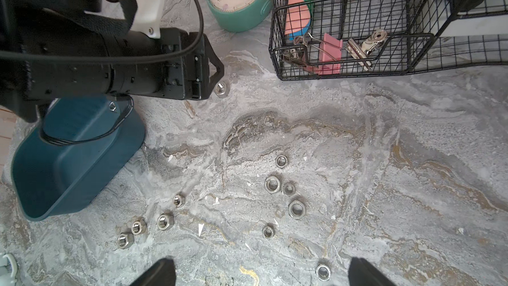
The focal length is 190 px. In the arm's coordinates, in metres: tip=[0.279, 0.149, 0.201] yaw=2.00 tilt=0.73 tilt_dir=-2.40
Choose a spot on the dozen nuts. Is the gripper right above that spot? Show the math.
Dozen nuts: at (296, 208)
Going straight down, the gripper lands at: (299, 228)
Error right in the picture ≈ -0.003 m
Error up in the picture ≈ 0.025 m
Picture right, in the arm's axes = (cos(yaw), sin(yaw)) = (cos(2.00), sin(2.00)) = (-0.416, 0.909)
Picture up, in the arm's axes = (-sin(yaw), cos(yaw)) = (-0.909, -0.416)
Move = error right · picture right + error up · picture up = -0.003 · (-0.416, 0.909) + 0.025 · (-0.909, -0.416) = (-0.021, -0.013) m
Goal = tip + move = (0.279, 0.149) + (-0.021, -0.013) = (0.258, 0.136) m
Length of the move = √((-0.021)² + (-0.013)²) = 0.025 m
Lined up (within 0.02 m)? 0.025 ≥ 0.02, so no
